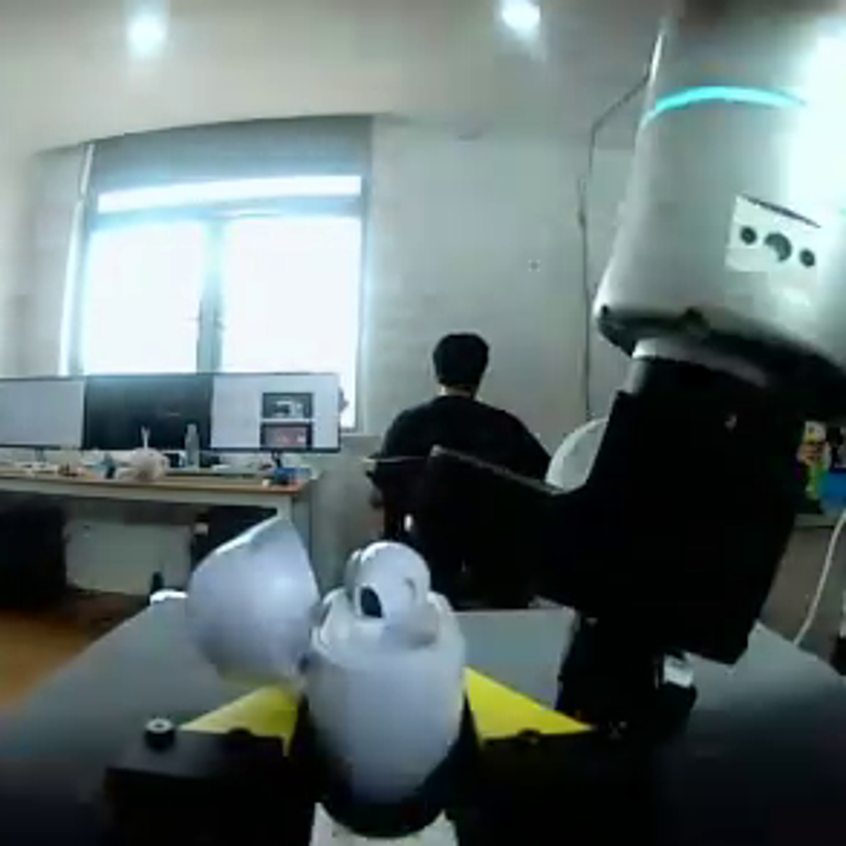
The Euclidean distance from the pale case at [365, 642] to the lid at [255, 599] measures 20 millimetres.
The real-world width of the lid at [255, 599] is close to 24 millimetres.
